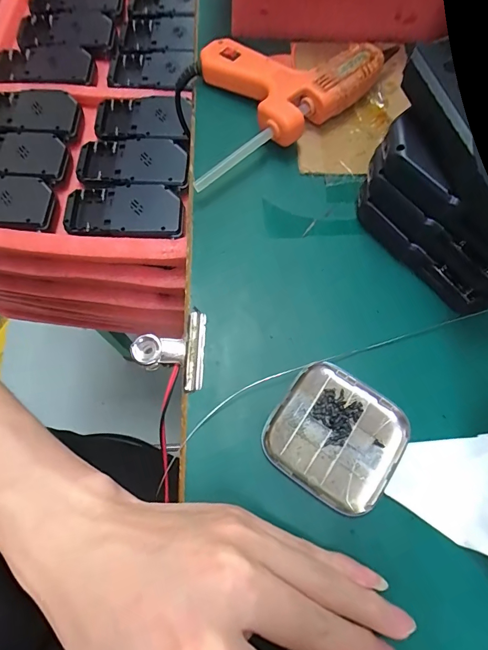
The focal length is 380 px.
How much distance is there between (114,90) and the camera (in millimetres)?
435

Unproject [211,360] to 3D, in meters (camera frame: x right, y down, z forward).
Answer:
(-0.021, 0.023, 0.242)

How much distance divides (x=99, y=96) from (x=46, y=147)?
0.10 metres

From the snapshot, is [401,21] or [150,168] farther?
[150,168]

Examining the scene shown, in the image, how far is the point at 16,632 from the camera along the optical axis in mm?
289

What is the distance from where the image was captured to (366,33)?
1.097 feet

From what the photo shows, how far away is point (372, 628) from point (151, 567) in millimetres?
109

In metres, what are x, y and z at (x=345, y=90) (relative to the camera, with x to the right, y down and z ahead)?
(0.074, -0.171, 0.280)

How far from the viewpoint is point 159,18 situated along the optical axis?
0.48m

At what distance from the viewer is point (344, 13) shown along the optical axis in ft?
1.04

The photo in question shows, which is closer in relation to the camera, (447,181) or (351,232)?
(447,181)

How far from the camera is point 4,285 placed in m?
0.44

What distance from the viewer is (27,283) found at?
1.437 ft

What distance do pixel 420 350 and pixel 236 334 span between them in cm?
11.8

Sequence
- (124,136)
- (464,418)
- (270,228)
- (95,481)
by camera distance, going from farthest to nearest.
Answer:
1. (124,136)
2. (270,228)
3. (464,418)
4. (95,481)

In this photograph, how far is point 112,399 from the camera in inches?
41.92

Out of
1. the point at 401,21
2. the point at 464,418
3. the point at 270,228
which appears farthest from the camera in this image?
the point at 401,21

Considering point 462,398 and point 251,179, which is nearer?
point 462,398

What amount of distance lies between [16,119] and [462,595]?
56.1 centimetres

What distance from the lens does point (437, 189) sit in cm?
21.4

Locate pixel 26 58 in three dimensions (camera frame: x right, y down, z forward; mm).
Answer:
(-262, -321, 462)

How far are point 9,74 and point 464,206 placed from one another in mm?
515

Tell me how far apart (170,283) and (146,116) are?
189 millimetres
